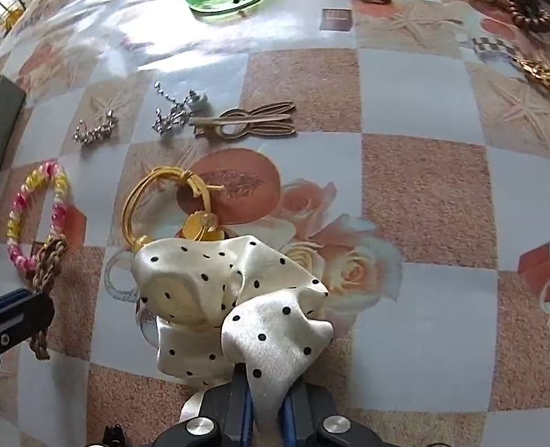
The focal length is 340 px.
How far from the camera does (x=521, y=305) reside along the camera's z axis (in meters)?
0.124

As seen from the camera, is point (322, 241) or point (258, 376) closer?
point (258, 376)

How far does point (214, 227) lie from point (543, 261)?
6.33 inches

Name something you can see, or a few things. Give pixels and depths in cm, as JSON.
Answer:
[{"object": "worktop", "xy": [413, 172], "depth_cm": 15.4}, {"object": "scrunchie", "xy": [229, 294], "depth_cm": 11.4}]

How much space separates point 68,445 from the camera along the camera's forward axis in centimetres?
13.9

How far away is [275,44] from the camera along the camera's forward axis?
0.196 meters

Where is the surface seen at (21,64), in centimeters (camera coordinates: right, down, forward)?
(-28.0, -19.6, 28.0)

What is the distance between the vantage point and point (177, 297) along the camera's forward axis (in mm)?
110

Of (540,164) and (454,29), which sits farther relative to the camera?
(454,29)

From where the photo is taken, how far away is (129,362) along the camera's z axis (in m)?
0.149

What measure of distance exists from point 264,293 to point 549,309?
0.135 m

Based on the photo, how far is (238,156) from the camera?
6.82 inches

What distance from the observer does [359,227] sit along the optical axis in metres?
0.150

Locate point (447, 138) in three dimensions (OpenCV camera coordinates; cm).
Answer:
(8.7, -4.6, 15.6)

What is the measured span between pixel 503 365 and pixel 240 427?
0.120 meters

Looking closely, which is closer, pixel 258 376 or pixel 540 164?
pixel 258 376

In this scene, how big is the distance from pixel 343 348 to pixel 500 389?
0.077 m

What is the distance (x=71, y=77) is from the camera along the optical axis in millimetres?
236
